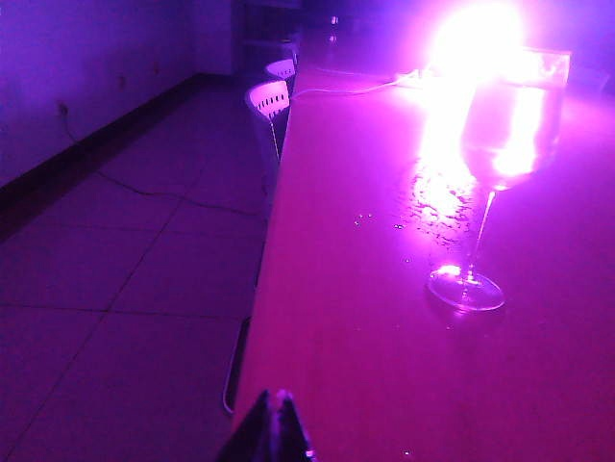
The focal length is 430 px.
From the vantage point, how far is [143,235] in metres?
1.80

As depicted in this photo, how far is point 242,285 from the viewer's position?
1.54 meters

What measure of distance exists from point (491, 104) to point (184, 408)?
1.01 meters

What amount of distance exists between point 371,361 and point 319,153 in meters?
0.53

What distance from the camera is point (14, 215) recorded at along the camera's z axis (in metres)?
1.88

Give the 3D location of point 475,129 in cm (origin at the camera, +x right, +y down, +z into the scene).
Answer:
(12.8, -8.2, 35.2)

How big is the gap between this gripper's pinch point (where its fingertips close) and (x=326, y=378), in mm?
228

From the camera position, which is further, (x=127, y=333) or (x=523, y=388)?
(x=127, y=333)

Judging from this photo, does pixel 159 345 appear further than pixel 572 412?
Yes

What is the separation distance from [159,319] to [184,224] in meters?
0.63

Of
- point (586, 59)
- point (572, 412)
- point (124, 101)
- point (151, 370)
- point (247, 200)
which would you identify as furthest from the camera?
point (124, 101)

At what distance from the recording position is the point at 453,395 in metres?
0.31

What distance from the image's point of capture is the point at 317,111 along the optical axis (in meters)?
1.10

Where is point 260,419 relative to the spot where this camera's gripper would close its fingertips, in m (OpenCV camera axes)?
(-0.002, -0.001, -0.009)

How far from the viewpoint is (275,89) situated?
1079 millimetres

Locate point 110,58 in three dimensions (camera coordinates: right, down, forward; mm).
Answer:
(-1250, -1056, 2666)

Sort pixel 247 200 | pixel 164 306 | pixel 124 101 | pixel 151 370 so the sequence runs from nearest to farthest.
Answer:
pixel 151 370 → pixel 164 306 → pixel 247 200 → pixel 124 101

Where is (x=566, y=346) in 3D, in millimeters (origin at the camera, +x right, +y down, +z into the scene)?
(206, 94, 360)

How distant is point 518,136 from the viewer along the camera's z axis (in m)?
0.33

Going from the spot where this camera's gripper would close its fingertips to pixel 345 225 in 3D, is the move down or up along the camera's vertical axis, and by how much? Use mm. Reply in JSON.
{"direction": "up", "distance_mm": 46}

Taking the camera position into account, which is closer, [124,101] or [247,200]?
[247,200]

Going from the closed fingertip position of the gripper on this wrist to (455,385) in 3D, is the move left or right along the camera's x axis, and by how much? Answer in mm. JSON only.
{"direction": "right", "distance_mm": 110}

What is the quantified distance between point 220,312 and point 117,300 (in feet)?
1.11

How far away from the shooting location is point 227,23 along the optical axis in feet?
13.36

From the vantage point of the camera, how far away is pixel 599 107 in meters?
1.42

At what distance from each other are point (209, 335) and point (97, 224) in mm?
885

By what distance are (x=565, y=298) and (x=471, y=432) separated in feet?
0.69
